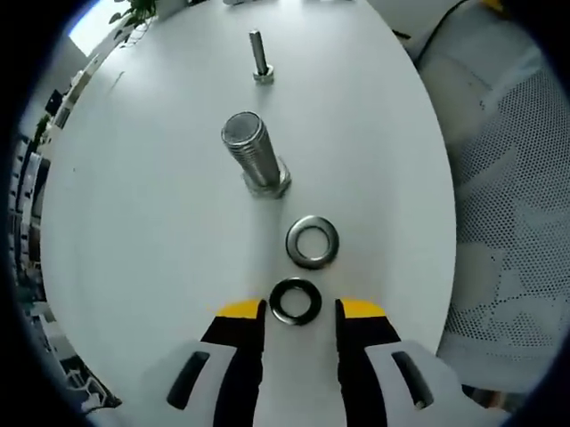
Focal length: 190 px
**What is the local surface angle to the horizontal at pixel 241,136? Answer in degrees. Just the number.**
4

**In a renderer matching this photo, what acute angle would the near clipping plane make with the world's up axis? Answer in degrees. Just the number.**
81

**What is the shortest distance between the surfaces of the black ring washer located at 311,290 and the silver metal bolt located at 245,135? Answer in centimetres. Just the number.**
5.7

